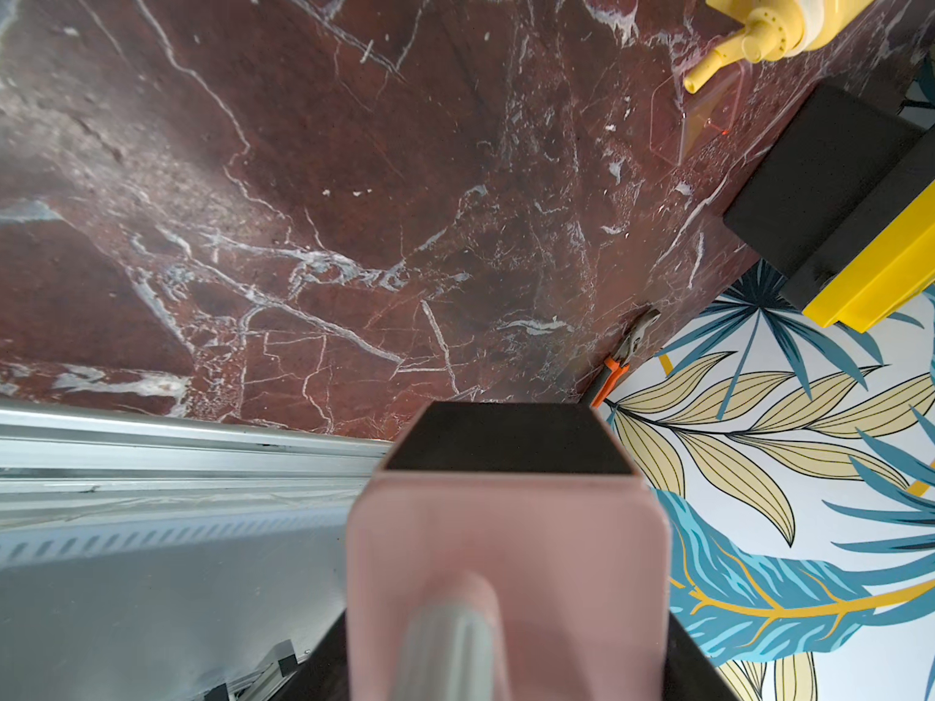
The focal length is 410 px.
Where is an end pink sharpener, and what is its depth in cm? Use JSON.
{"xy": [510, 539], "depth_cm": 6.6}
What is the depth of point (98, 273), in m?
0.173
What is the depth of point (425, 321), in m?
0.313
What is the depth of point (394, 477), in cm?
6.8
